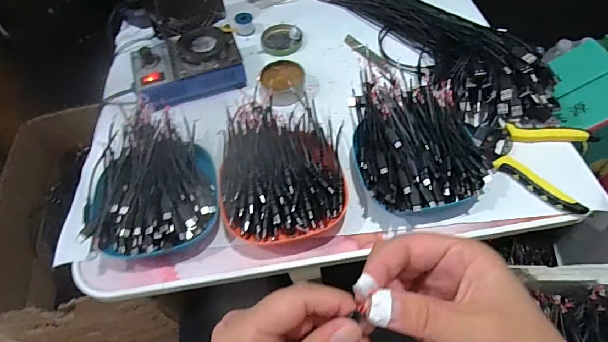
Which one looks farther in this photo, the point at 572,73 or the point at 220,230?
the point at 572,73

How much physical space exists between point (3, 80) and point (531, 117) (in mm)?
1216

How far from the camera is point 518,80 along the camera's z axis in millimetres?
486

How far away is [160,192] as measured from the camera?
16.36 inches

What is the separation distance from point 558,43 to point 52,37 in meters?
1.325

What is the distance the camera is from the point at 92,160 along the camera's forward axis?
47.4 centimetres

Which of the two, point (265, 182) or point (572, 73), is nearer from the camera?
point (265, 182)

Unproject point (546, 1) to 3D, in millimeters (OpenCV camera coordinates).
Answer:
(589, -411, 927)

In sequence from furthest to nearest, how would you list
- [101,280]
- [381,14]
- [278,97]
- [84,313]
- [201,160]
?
[84,313] → [381,14] → [278,97] → [201,160] → [101,280]

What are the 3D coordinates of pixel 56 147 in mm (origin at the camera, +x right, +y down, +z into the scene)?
(-570, -55, 887)

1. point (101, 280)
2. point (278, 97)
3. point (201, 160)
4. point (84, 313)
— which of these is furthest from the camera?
point (84, 313)

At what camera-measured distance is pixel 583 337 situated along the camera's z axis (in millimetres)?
549

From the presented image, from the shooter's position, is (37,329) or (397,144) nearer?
(397,144)

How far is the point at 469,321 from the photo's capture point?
19.2 centimetres

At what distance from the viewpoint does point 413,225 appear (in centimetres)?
42.0

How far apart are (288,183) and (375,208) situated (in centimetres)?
10.3

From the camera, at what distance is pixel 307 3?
65.9 cm

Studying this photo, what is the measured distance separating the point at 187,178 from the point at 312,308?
0.271 metres

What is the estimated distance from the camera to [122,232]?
1.295ft

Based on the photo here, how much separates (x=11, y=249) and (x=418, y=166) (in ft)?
2.457

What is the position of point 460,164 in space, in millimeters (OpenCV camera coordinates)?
(164, -7, 400)

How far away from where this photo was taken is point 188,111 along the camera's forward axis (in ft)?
1.571

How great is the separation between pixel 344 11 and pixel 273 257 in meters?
0.429
